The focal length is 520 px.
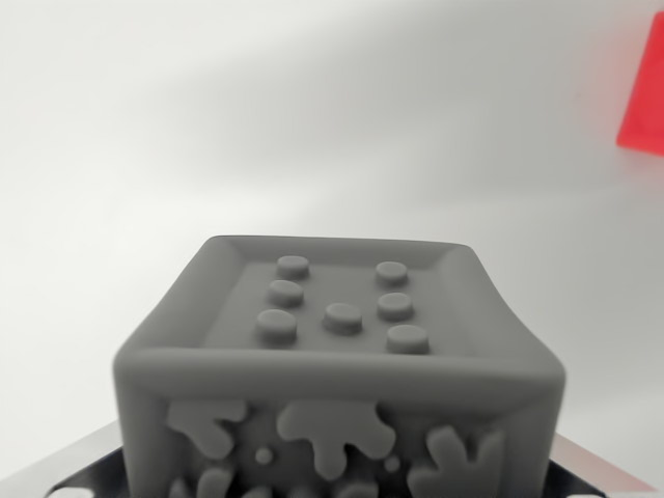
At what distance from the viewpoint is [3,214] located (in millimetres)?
236

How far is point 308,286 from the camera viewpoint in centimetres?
9.2

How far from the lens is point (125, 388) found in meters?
0.070

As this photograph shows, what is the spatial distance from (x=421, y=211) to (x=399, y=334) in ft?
0.534

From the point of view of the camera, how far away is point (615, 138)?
8.72 inches

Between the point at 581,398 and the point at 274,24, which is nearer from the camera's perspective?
the point at 274,24

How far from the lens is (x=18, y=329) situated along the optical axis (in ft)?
0.828

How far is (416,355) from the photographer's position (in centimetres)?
7.4

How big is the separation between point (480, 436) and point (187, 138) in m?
0.188

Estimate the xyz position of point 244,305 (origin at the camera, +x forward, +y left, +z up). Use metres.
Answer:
(0.084, 0.015, -0.009)

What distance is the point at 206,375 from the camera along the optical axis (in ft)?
0.226

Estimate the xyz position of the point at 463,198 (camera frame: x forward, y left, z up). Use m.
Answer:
(0.230, -0.054, 0.023)

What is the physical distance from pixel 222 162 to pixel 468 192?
0.353 feet

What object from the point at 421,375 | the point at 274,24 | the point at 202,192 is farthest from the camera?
the point at 202,192

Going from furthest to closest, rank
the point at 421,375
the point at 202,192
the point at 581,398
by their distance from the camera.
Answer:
the point at 581,398, the point at 202,192, the point at 421,375

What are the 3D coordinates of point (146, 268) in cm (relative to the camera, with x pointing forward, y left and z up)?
(24.2, 8.9, -0.8)

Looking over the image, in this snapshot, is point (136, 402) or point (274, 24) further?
point (274, 24)

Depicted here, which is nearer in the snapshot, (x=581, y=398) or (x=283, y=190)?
(x=283, y=190)

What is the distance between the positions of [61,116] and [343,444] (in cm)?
20.8

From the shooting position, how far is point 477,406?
7.1 cm

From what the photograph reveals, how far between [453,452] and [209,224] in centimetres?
18.3

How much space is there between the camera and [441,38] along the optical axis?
0.211m

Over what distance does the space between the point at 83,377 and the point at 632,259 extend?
0.264 m
